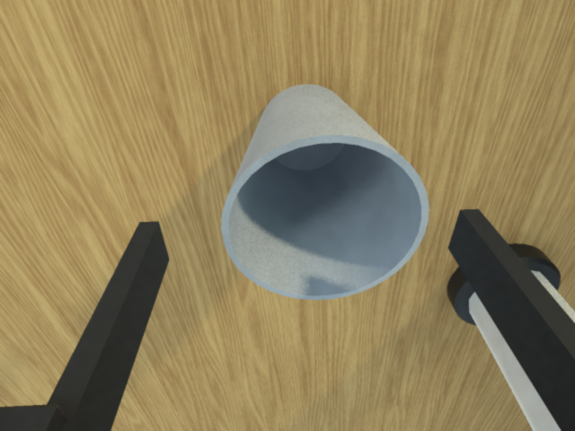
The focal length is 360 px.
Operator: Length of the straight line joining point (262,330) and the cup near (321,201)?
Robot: ~191 mm
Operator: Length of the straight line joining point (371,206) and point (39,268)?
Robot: ~280 mm
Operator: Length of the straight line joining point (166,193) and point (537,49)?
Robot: ~255 mm
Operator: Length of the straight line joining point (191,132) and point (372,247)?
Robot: ~138 mm
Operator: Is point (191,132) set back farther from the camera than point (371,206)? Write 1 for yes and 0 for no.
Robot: 1
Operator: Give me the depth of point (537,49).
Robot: ~212 mm
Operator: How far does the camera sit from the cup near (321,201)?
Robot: ~224 mm
